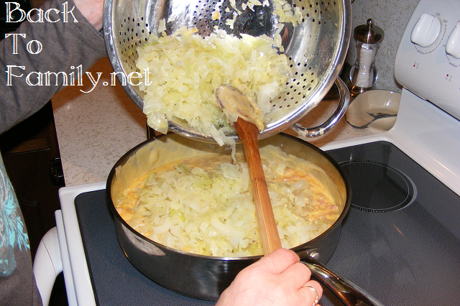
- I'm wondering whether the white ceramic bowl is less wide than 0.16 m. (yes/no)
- Yes.
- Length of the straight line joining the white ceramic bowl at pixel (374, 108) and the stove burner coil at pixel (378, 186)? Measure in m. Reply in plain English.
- Around 0.223 m.
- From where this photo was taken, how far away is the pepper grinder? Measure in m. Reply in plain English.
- Depth: 1.199 m.
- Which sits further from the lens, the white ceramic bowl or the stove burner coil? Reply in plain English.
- The white ceramic bowl is farther.
